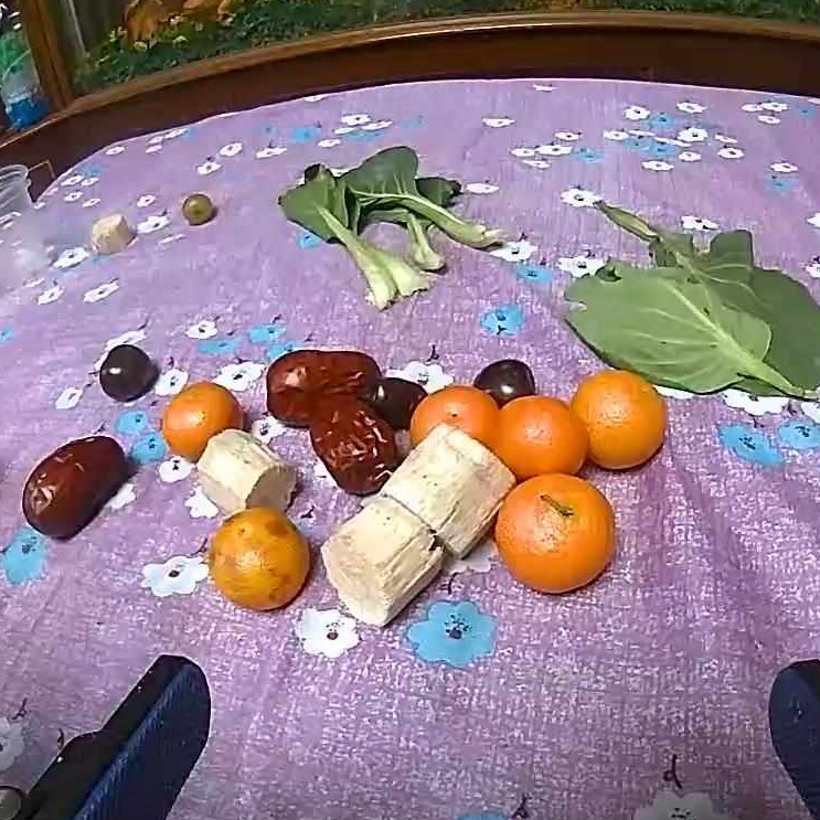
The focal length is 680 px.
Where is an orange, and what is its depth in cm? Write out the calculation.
Pixel: (556, 523)
Endpoints: (496, 533), (614, 533)
Size in the image = 614 - 496 = 118 px
Physical size: about 3.5 cm
Depth = focal length * physical size / size in the image = 680 * 3.5 / 118 = 20.2 cm
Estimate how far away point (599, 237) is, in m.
0.376
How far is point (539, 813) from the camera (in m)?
0.162
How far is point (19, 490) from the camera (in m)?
0.266
